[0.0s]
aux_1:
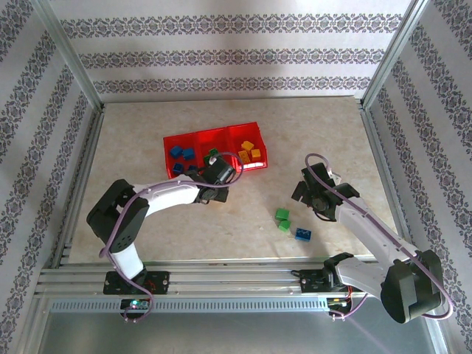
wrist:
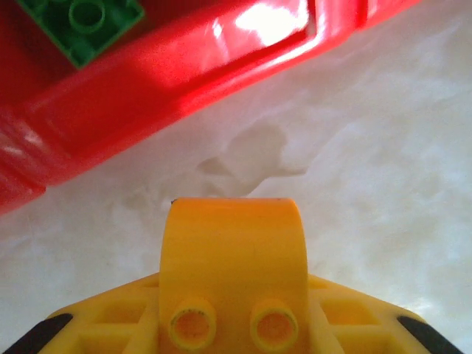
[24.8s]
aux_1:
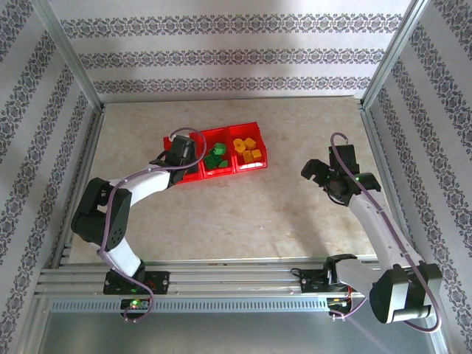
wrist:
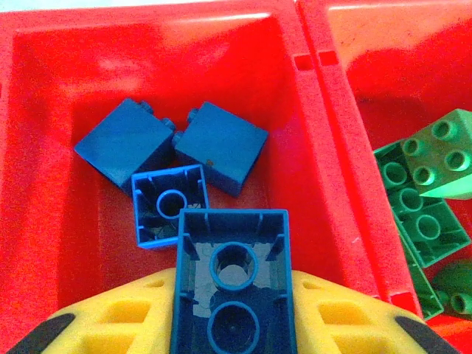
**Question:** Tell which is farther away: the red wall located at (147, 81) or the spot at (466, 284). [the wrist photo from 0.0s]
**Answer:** the spot at (466, 284)

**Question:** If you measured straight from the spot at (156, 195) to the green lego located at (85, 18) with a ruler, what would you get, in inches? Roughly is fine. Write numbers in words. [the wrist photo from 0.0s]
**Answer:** three inches

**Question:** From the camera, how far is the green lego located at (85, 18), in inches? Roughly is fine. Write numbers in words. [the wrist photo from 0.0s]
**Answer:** four inches

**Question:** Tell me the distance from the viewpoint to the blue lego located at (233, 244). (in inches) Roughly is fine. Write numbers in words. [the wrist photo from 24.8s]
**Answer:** three inches

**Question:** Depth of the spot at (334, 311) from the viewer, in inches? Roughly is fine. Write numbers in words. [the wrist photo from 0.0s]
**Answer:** three inches

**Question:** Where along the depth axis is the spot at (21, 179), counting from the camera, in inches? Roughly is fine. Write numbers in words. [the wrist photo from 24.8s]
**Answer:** four inches

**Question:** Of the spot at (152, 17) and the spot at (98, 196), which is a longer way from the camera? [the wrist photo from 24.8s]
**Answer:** the spot at (98, 196)

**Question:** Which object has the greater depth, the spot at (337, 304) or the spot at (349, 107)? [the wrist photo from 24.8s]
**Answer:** the spot at (349, 107)

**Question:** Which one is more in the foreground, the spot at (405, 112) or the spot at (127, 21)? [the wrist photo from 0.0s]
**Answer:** the spot at (127, 21)

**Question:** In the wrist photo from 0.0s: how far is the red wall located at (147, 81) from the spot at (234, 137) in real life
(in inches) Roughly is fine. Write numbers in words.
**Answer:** two inches

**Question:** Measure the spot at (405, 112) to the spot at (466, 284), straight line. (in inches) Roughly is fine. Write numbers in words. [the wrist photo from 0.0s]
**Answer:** three inches

